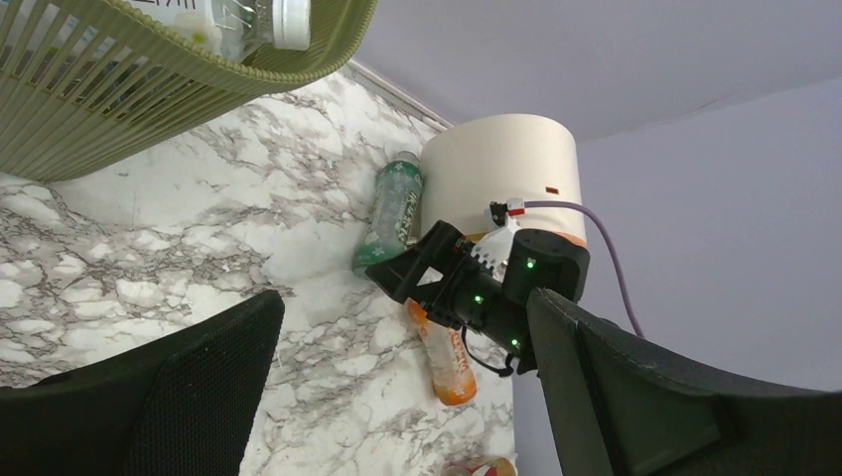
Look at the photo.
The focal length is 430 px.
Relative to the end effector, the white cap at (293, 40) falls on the left.
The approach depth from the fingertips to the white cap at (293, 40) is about 0.133 meters.
